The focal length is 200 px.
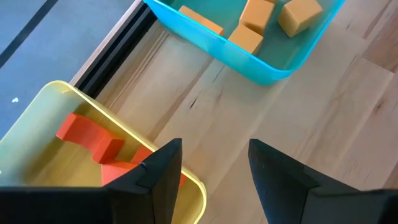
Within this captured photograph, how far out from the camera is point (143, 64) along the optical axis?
0.841 ft

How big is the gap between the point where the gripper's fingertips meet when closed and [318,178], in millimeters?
53

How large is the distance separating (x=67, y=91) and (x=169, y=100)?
10.7 centimetres

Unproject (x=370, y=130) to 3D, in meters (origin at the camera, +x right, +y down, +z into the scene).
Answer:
(0.182, 0.018, 0.213)

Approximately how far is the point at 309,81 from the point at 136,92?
20.6 centimetres

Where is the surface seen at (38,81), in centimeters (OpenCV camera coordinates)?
(-103.2, -20.3, 126.8)

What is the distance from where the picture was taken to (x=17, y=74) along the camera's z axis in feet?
4.259

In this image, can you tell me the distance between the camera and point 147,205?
51 millimetres

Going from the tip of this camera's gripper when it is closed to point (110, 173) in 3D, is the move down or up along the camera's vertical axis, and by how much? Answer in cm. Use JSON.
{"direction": "down", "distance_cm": 4.3}

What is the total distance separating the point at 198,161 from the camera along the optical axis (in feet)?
0.741

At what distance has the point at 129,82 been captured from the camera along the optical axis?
25.3cm

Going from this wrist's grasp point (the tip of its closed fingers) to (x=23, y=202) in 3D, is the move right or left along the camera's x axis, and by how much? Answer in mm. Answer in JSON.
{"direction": "left", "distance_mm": 41}

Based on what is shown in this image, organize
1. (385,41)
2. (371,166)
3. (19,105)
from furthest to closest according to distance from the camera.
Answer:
1. (19,105)
2. (385,41)
3. (371,166)

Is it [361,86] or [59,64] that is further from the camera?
[59,64]

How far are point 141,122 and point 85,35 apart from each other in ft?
4.476

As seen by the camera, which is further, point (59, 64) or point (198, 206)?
point (59, 64)

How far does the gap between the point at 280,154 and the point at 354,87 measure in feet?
0.657

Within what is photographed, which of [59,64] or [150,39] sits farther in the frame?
[59,64]

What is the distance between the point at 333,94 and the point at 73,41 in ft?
4.990

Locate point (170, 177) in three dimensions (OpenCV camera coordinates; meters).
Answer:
(-0.011, 0.024, 0.076)

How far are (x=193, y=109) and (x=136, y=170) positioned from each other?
17.2 centimetres

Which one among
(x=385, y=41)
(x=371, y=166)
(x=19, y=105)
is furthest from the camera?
(x=19, y=105)

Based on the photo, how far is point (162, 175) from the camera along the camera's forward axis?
6.6 cm

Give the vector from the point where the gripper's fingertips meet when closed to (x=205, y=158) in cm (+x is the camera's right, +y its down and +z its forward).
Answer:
(-0.4, 3.1, 11.6)

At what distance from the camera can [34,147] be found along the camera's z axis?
224 millimetres

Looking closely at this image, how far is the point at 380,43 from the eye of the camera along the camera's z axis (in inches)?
9.03

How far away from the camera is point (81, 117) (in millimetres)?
223
